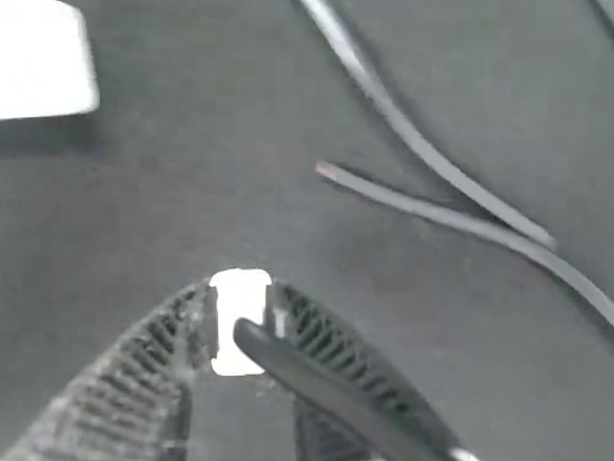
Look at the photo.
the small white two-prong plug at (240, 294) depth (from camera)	128 millimetres
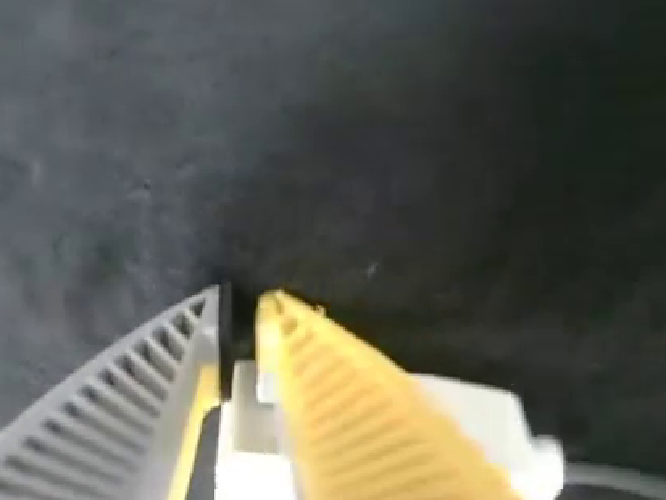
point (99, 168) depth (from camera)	82 millimetres
